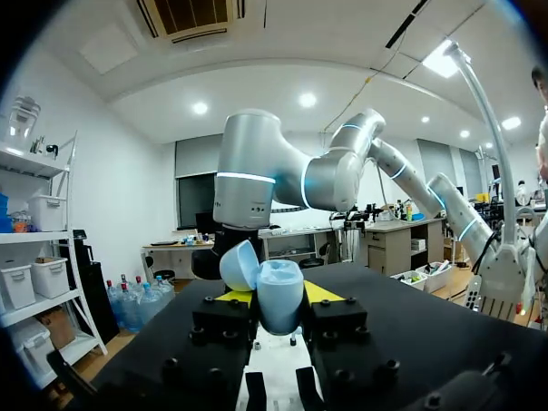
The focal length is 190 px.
the surface at (x=164, y=242) camera depth: 2.4 meters
the surface at (x=297, y=83) depth value: 1.8 meters
the surface at (x=252, y=283) range from camera: 0.1 meters
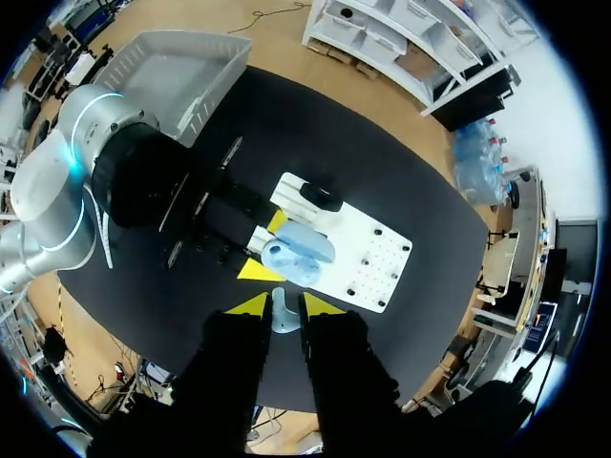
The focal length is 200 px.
the surface at (x=385, y=217) camera depth: 0.4 meters
the surface at (x=251, y=164) depth value: 0.3 meters
the surface at (x=447, y=121) range from camera: 1.2 meters
